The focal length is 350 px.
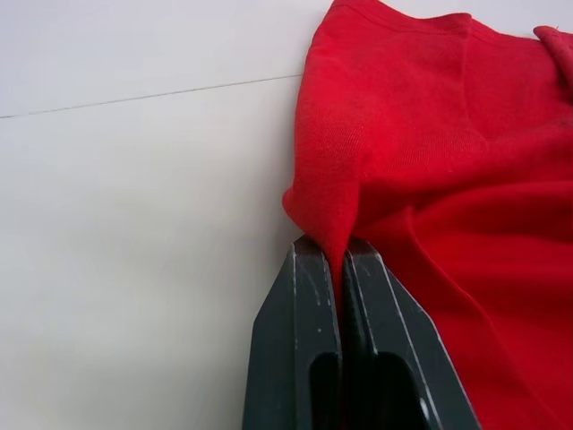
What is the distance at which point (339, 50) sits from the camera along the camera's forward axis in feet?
0.56

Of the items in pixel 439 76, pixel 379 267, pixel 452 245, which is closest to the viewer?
pixel 379 267

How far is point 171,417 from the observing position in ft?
0.26

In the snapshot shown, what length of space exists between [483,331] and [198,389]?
0.224 ft

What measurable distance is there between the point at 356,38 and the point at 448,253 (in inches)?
5.14

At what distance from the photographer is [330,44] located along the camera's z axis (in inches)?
6.89

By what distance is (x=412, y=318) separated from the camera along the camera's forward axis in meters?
0.06

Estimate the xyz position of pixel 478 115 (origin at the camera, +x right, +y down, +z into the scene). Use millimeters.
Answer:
(79, -41, 144)

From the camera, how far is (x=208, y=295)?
9.7cm

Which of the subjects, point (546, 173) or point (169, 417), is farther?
point (546, 173)

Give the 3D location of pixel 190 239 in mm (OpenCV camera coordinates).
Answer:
(-29, 8, 108)

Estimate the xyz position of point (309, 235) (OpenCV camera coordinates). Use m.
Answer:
(0.005, 0.005, 0.080)

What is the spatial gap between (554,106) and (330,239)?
0.495ft

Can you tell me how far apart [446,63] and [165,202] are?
0.14 m

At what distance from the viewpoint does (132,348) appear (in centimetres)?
8.8

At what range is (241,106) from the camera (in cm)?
15.6

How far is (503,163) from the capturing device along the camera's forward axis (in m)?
0.11

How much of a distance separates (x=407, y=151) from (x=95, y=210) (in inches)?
4.02

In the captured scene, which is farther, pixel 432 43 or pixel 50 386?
pixel 432 43

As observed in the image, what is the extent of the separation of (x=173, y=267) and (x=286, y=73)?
11.5 cm

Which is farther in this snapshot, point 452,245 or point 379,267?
point 452,245

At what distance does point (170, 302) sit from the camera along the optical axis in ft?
0.31

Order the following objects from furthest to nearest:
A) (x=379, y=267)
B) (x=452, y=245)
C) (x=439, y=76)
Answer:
(x=439, y=76) > (x=452, y=245) > (x=379, y=267)
